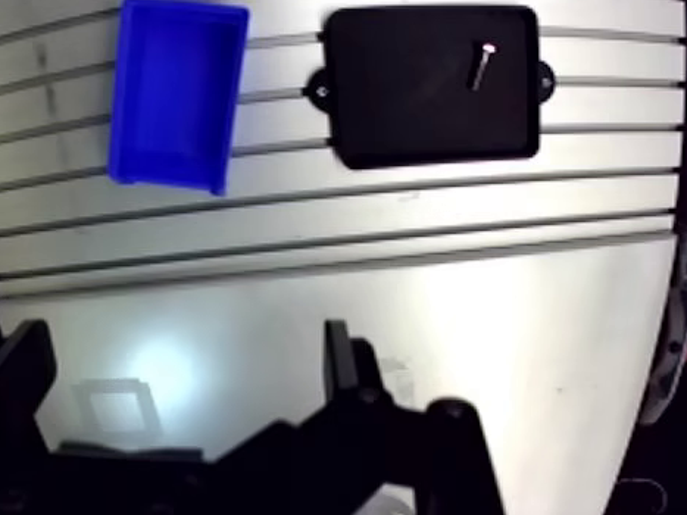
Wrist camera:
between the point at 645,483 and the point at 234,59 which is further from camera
the point at 645,483
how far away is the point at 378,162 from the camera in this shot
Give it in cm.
52.5 centimeters
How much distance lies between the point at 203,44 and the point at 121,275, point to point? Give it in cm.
25.2 centimeters
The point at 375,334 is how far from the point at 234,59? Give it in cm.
31.8 centimeters
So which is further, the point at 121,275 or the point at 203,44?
the point at 121,275
